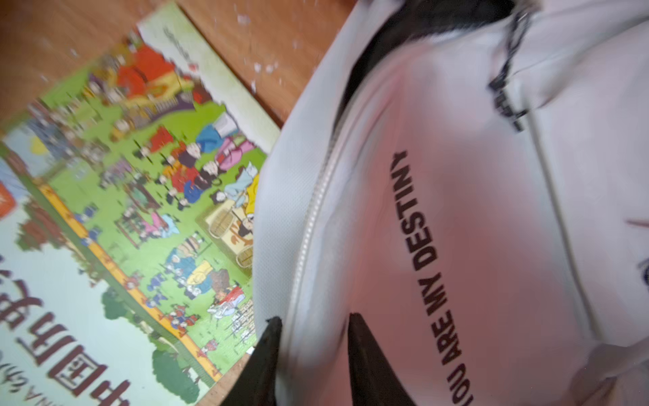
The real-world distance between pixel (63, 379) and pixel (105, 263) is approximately 6.7 centimeters.
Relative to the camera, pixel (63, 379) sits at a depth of 13.3 centimeters.
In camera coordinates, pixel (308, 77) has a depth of 16.6 centimeters.
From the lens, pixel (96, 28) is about 14.4 centimeters away.
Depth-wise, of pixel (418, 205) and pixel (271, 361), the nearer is pixel (271, 361).
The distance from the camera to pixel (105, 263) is 13.5 centimeters.
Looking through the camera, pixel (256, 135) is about 15.0 centimeters away.
